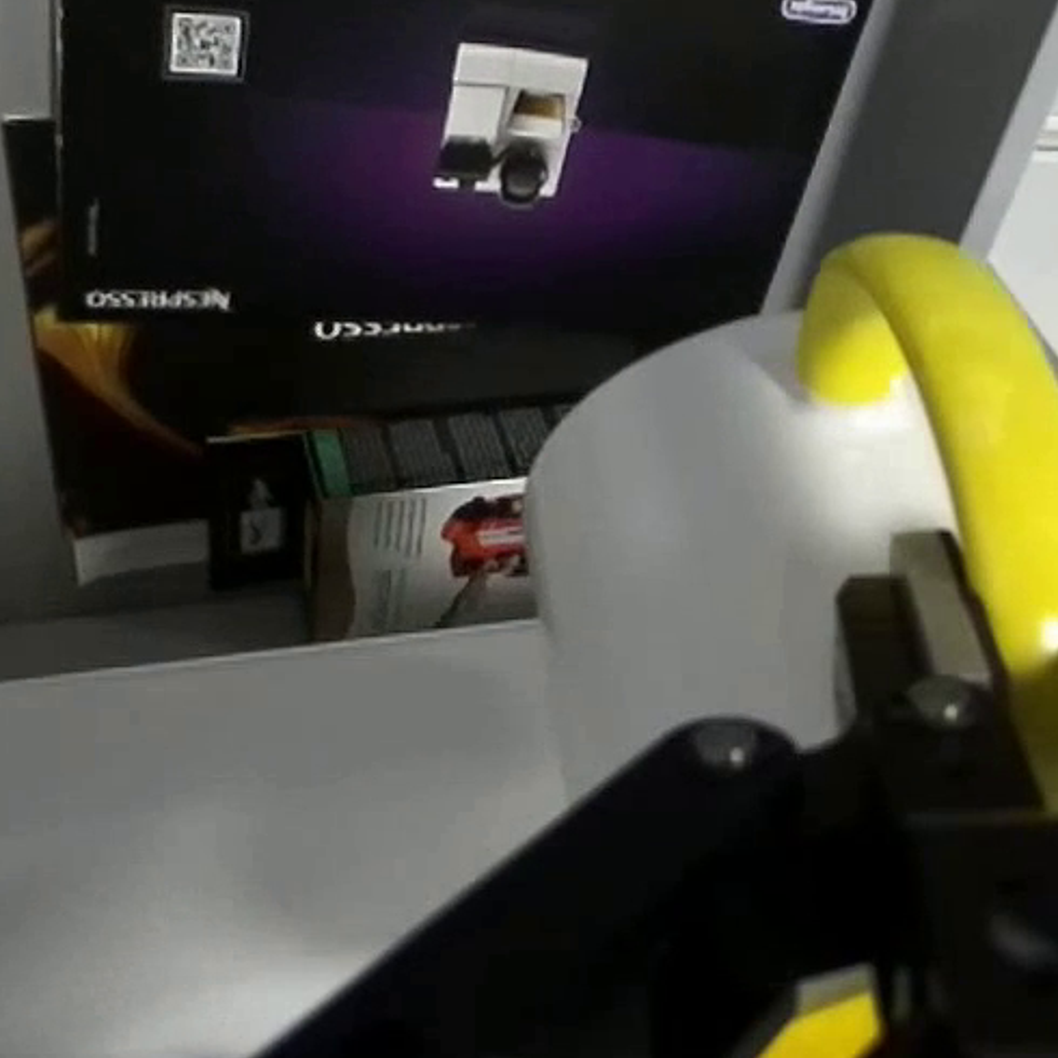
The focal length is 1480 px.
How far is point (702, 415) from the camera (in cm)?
20.2
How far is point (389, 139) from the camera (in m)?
0.395
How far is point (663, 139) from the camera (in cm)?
42.5
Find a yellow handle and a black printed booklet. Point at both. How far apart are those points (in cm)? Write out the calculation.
Yellow handle: pixel (910, 316), depth: about 17.3 cm
Black printed booklet: pixel (458, 46), depth: about 38.3 cm
Offset in the image plane: about 12.7 cm
Depth offset = 38.3 - 17.3 = 21.0 cm
Total distance = sqrt(offset in the image plane^2 + depth offset^2) = sqrt(12.7^2 + 21.0^2) = 24.5 cm
